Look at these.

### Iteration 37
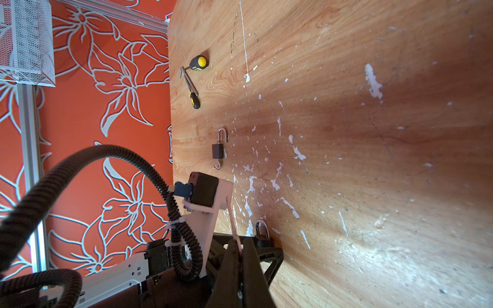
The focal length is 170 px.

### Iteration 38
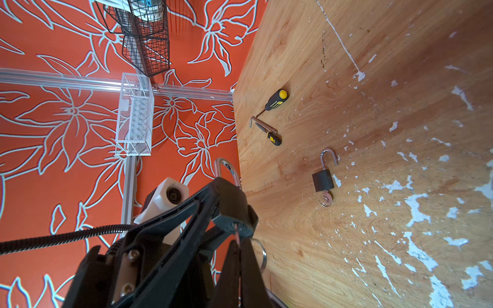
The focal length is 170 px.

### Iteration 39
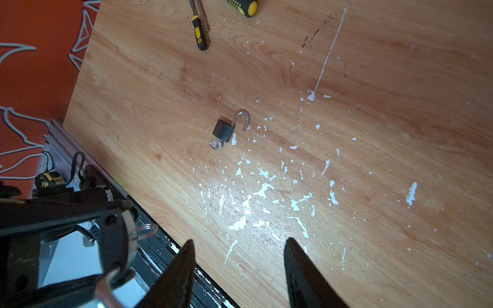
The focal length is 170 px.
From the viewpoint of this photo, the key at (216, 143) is 31.3 centimeters away.
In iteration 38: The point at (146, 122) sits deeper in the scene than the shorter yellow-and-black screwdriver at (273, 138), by 23.8 centimeters.
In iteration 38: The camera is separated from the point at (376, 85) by 20.9 centimeters.
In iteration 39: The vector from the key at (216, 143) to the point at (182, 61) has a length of 17.5 centimeters.
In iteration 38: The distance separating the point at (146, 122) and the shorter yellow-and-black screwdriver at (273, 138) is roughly 50.7 centimeters.
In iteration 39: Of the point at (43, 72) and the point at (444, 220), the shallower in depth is the point at (444, 220).
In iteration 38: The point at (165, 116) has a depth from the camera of 77.7 centimeters.
